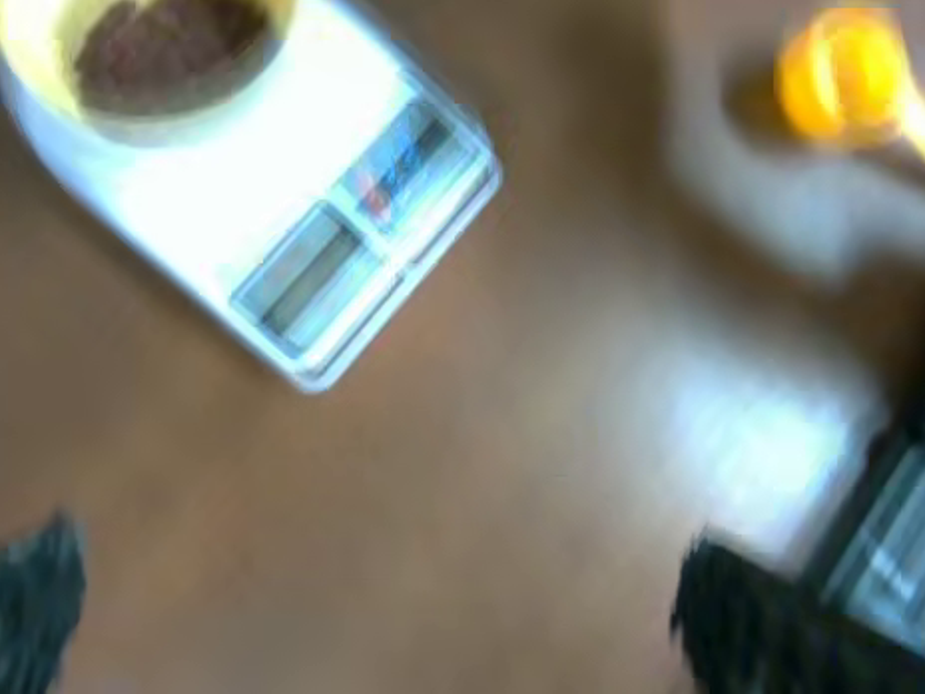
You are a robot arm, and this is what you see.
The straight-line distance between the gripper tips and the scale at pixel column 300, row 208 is 232 millimeters.
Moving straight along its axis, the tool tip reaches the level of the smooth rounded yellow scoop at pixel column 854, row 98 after 300 millimeters.
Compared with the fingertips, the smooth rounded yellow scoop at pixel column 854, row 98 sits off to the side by 252 millimeters right.
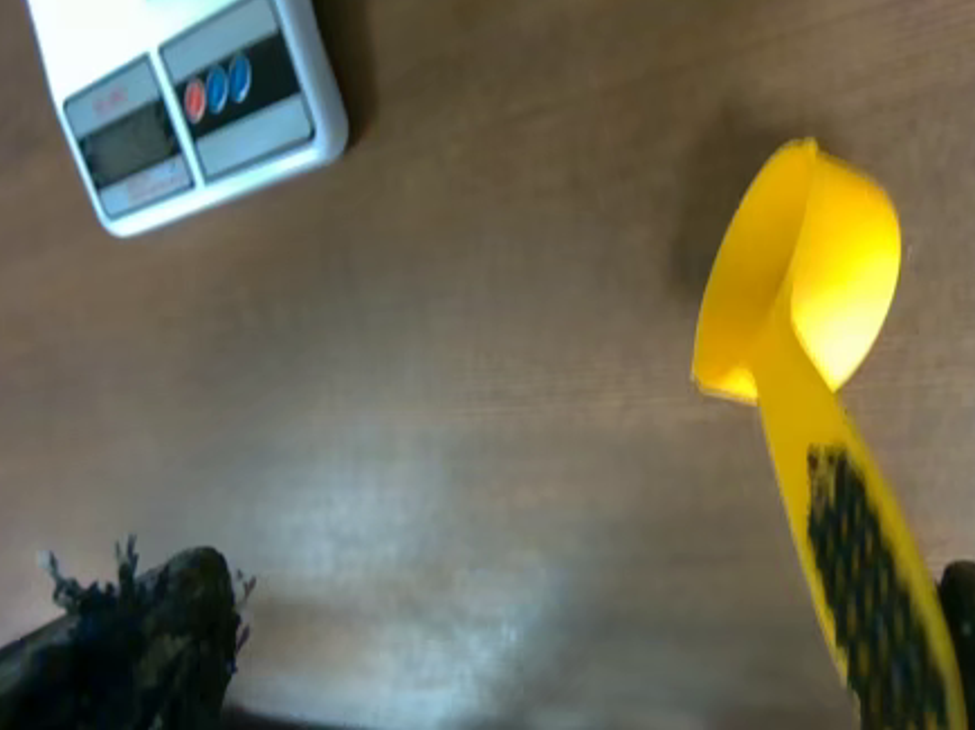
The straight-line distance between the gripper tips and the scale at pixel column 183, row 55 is 286 millimeters.
